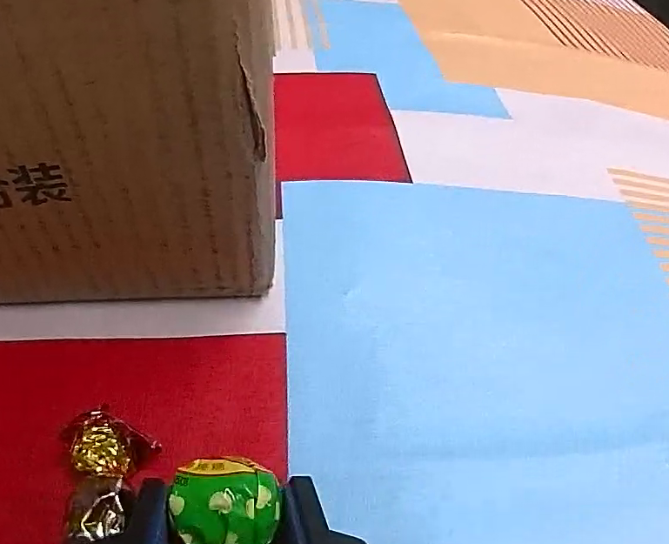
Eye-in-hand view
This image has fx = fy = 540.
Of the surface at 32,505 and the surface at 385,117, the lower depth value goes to the surface at 32,505.
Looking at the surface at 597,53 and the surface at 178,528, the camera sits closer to the surface at 178,528.
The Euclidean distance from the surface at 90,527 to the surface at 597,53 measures 379 mm.
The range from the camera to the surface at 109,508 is 106 mm.
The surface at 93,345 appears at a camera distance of 146 mm.
